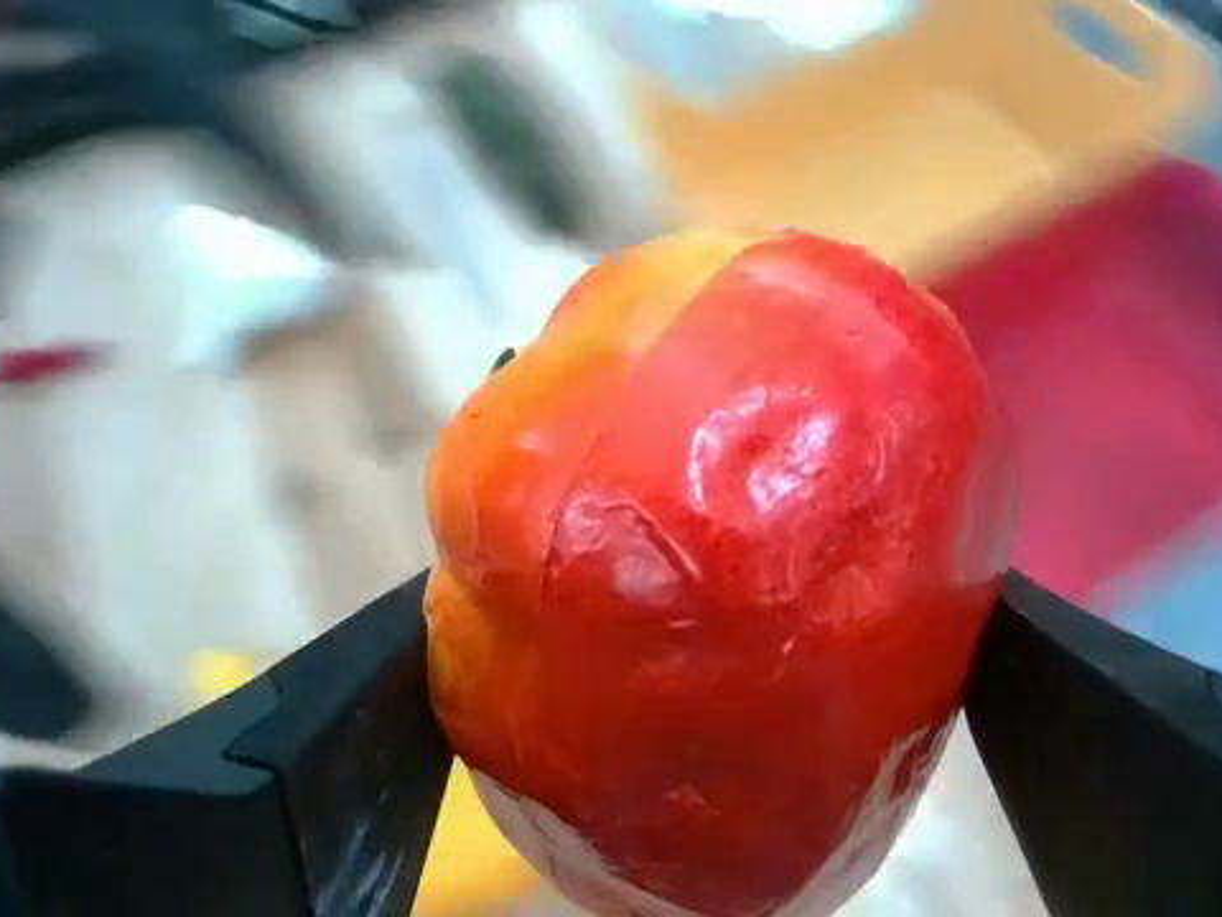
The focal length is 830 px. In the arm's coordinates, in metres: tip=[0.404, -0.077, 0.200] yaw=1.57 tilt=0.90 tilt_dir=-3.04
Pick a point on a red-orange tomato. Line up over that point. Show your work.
Red-orange tomato: pixel (714, 561)
Going straight down, the gripper lands at: (711, 603)
Gap right in the picture ≈ 0.002 m
Gap up in the picture ≈ -0.013 m (measured in the arm's xy plane; from this camera angle, the point appears above the landing spot)
Picture right, in the arm's axes = (cos(yaw), sin(yaw)) = (cos(1.57), sin(1.57)) = (0.001, 1.000)
Picture up, in the arm's axes = (-sin(yaw), cos(yaw)) = (-1.000, 0.001)
Move = gap right × picture right + gap up × picture up = 0.002 × (0.001, 1.000) + (-0.013) × (-1.000, 0.001) = (0.013, 0.002) m
Goal = tip + move = (0.404, -0.077) + (0.013, 0.002) = (0.417, -0.075) m
Length of the move = √(0.013² + 0.002²) = 0.013 m
Lined up already (within 0.02 m)? 0.013 < 0.02, so yes
